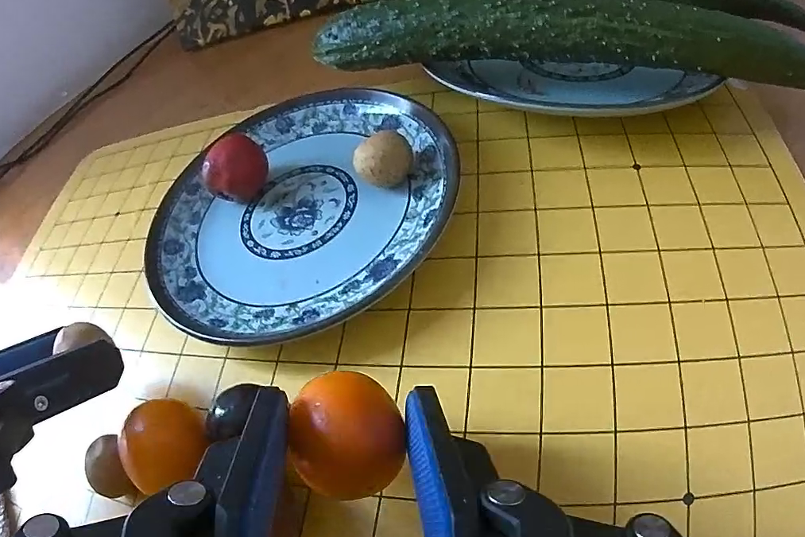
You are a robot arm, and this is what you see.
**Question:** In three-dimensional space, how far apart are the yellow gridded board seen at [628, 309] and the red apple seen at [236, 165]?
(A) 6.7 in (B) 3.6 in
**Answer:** A

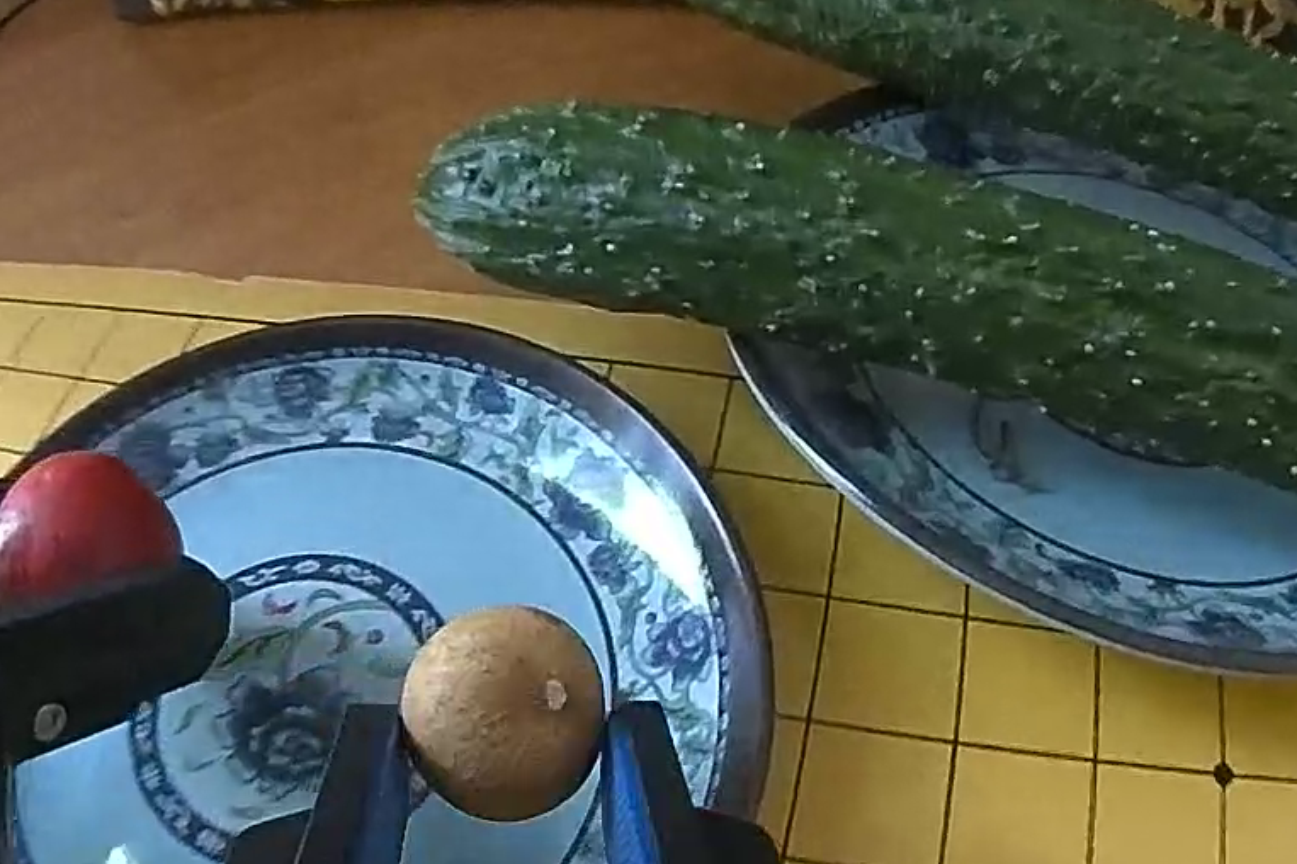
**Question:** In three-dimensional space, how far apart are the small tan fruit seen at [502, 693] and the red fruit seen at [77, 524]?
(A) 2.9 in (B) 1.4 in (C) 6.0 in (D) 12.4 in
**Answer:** A

